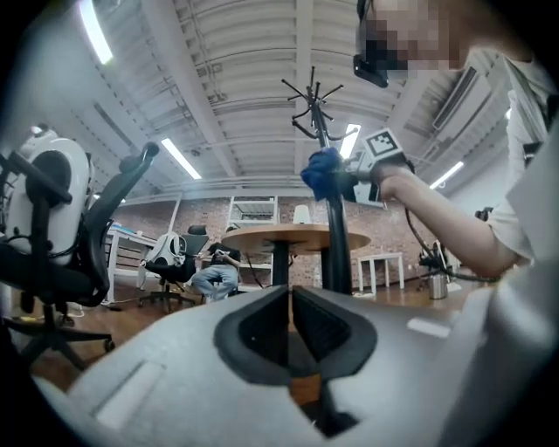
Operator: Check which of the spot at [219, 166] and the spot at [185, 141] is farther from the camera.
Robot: The spot at [219, 166]
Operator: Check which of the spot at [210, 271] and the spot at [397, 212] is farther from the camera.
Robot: The spot at [397, 212]
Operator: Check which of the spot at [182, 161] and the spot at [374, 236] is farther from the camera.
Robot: The spot at [374, 236]
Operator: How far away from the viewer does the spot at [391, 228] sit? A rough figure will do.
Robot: 2.7 m
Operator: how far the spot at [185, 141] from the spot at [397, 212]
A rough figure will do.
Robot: 5.3 m
